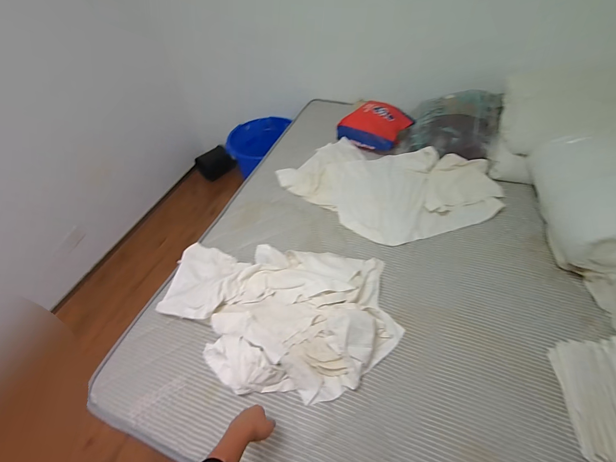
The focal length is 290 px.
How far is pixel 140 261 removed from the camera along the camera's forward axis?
1.874 m

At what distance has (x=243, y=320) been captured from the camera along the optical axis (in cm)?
86.1

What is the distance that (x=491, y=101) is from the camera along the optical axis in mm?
1326

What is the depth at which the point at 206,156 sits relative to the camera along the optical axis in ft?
7.422

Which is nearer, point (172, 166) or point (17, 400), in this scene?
point (17, 400)

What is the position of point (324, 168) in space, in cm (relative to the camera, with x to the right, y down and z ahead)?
(8.0, -29.5, 138.3)

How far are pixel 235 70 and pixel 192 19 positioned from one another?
0.413 metres

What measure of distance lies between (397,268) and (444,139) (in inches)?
25.87

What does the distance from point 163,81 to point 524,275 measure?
7.749 ft

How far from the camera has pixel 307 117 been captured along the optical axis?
1.729 m

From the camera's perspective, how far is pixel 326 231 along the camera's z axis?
3.913 ft

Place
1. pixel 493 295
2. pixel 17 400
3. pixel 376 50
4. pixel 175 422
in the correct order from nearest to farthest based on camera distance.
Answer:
pixel 175 422
pixel 493 295
pixel 17 400
pixel 376 50

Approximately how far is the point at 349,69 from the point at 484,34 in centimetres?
94.3

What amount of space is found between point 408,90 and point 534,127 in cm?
110.7

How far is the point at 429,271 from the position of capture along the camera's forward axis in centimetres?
105.2

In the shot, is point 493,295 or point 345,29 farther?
point 345,29

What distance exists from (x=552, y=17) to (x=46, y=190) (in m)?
2.550

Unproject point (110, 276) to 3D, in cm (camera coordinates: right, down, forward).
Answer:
(-120.3, 27.7, 178.4)

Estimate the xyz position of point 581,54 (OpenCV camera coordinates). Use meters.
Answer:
(1.102, -0.714, 1.163)

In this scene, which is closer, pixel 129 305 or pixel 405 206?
pixel 405 206

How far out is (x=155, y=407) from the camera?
0.797 m

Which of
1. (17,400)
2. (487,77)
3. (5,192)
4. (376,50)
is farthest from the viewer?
(376,50)

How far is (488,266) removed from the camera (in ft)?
3.452
